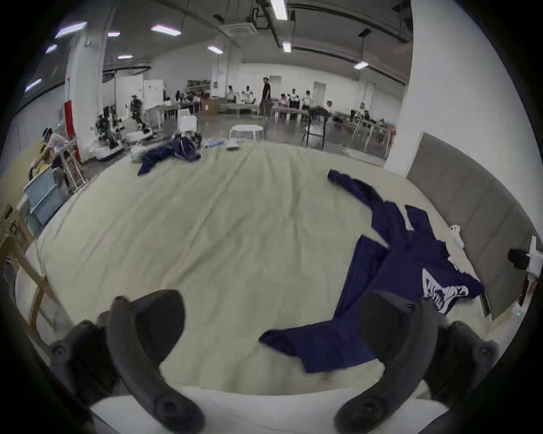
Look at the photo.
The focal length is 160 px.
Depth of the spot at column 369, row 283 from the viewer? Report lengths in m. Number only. 0.272
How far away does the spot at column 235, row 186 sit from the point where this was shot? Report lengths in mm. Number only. 492
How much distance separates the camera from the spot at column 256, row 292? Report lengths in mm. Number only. 259
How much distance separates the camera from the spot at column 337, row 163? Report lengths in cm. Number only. 79.0
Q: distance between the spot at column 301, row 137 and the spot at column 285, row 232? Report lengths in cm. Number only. 364.0
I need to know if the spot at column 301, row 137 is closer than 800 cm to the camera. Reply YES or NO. YES
